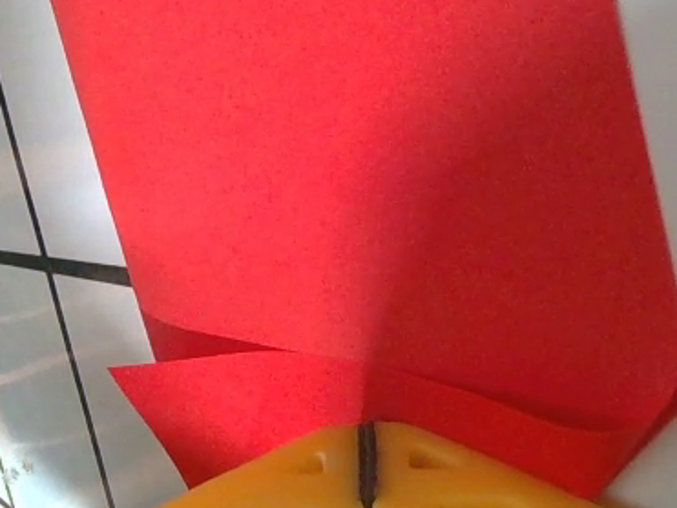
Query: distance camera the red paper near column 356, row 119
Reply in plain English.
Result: In camera coordinates, the red paper near column 356, row 119 has a depth of 3.2 inches.
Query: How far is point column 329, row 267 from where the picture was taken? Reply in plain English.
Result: In this image, the depth of point column 329, row 267 is roughly 3.7 inches.
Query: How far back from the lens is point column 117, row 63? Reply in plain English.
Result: The depth of point column 117, row 63 is 4.6 inches.
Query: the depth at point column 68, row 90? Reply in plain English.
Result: Point column 68, row 90 lies at roughly 5.3 inches from the camera.
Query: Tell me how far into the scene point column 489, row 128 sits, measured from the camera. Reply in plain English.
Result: In this image, the depth of point column 489, row 128 is roughly 2.7 inches.
